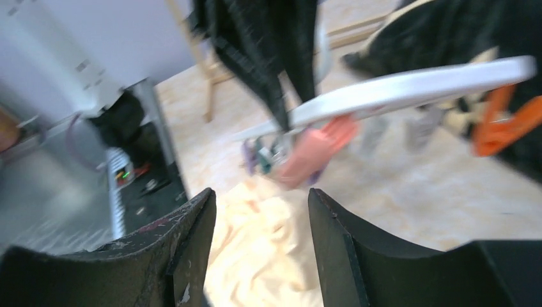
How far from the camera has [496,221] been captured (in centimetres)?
33.1

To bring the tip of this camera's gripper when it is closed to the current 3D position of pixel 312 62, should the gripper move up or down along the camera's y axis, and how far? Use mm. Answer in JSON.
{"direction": "up", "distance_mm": 80}

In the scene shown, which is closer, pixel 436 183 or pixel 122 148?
pixel 436 183

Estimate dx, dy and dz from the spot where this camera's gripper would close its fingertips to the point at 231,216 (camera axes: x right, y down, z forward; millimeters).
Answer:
(-57, 72, 269)

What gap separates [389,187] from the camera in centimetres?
39.2

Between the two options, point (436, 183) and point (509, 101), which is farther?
point (436, 183)

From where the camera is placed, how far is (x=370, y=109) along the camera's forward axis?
0.134m

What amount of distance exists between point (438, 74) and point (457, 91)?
0.015 metres

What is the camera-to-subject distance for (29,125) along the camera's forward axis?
0.687m

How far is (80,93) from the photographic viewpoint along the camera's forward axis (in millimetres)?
396

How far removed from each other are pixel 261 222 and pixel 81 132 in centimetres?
55.2

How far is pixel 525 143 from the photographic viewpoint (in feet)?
1.091

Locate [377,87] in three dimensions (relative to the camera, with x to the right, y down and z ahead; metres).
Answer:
(0.048, -0.031, 0.126)

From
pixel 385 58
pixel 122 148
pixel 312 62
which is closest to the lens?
pixel 312 62

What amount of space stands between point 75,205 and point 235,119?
0.346m

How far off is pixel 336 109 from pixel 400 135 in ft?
1.157

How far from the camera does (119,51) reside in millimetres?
698

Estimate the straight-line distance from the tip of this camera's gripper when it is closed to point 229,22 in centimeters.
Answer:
10.6

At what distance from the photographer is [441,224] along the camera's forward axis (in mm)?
344

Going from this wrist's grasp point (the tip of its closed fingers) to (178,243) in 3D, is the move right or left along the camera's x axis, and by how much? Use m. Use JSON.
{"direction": "left", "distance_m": 0.025}

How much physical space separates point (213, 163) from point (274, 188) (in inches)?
6.28

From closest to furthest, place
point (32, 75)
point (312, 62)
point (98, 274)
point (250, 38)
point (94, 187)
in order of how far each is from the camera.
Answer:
1. point (98, 274)
2. point (250, 38)
3. point (312, 62)
4. point (94, 187)
5. point (32, 75)

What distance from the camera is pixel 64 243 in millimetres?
469

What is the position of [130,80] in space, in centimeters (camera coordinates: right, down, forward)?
(-38.8, -20.6, 75.8)

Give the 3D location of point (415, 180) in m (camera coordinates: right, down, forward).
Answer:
(0.204, 0.035, 0.389)

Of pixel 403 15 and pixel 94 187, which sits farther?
pixel 94 187

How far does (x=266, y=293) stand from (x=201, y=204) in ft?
0.871
